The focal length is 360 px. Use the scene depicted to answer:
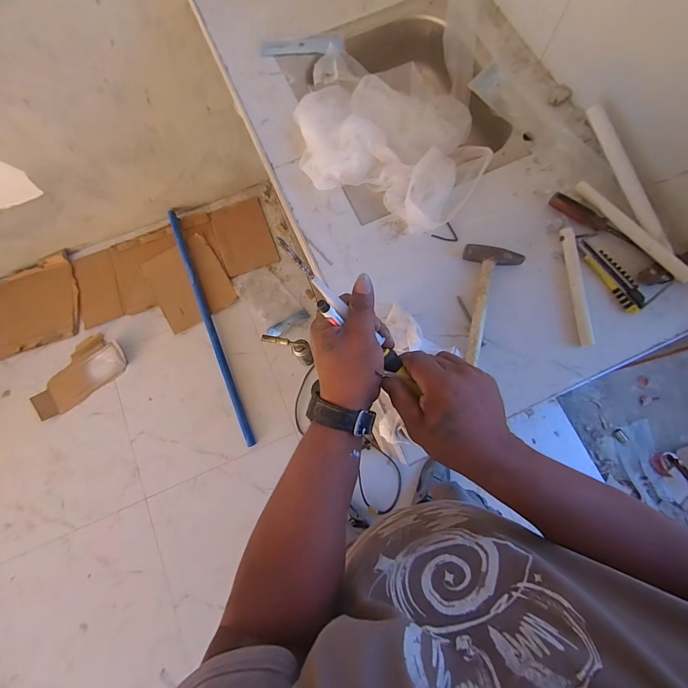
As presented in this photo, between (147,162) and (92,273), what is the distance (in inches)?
21.13

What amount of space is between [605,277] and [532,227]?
146 mm

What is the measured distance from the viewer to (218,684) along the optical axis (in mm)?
244

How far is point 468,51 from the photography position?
747mm

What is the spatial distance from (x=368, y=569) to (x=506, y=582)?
119 millimetres

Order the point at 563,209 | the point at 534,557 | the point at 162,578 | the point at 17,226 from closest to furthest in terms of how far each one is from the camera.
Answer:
1. the point at 534,557
2. the point at 563,209
3. the point at 162,578
4. the point at 17,226

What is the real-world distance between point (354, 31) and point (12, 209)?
4.350ft

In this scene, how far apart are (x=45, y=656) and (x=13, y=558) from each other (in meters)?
0.331

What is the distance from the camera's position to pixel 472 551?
312mm

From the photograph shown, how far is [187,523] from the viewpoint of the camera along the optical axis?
129.3cm

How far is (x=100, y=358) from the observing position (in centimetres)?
143.3

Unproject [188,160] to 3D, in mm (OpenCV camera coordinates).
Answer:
(-609, -722, 1417)

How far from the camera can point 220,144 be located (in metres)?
1.401

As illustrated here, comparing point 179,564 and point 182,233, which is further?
point 182,233

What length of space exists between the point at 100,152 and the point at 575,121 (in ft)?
4.652

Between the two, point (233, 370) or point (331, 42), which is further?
point (233, 370)

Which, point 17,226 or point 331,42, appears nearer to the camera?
point 331,42

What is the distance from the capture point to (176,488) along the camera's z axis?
4.366 feet

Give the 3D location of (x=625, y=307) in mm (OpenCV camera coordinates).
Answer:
(464, -61, 582)

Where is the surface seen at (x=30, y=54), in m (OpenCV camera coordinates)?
(-0.813, -0.752, 0.941)

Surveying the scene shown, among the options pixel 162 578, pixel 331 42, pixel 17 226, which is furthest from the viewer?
pixel 17 226

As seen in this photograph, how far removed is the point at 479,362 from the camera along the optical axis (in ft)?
1.830

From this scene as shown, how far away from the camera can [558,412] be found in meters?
1.295
